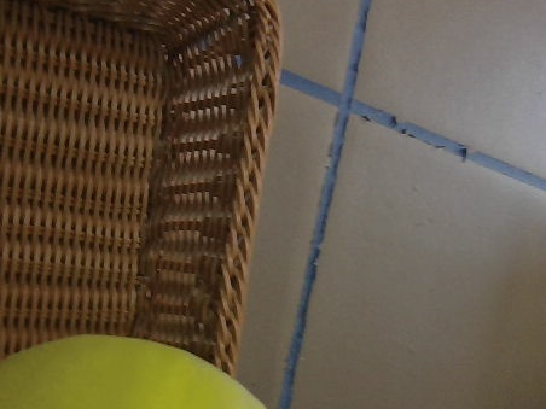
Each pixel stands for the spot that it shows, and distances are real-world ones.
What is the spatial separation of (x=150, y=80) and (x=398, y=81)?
0.199 meters

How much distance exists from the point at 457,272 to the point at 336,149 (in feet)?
0.517

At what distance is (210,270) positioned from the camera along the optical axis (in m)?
0.287

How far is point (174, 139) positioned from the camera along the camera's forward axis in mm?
315

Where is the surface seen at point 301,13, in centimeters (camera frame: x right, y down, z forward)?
(1.8, -12.6, 38.3)

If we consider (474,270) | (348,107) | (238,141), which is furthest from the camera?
(474,270)

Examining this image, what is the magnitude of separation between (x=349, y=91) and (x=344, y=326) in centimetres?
16.9

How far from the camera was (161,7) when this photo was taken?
11.61 inches

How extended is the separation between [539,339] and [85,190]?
1.421 ft

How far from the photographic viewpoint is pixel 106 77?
0.302 metres

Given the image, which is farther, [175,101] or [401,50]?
[401,50]

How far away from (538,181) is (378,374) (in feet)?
0.771

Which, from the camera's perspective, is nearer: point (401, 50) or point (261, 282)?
point (261, 282)

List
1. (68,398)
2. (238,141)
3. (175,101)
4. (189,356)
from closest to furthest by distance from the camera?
(68,398) < (189,356) < (238,141) < (175,101)

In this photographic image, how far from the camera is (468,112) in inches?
18.44

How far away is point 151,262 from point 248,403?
18.5cm

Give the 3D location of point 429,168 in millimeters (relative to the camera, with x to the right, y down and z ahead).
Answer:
(122, -28, 448)

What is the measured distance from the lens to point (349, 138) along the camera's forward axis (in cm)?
40.6

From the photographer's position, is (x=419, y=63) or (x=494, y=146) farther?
(x=494, y=146)

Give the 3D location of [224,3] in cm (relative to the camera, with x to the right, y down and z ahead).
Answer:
(-2.5, -10.1, 28.6)

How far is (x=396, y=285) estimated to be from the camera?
0.433m

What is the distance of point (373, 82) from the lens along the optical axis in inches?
16.41

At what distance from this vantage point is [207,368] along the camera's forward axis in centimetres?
14.2
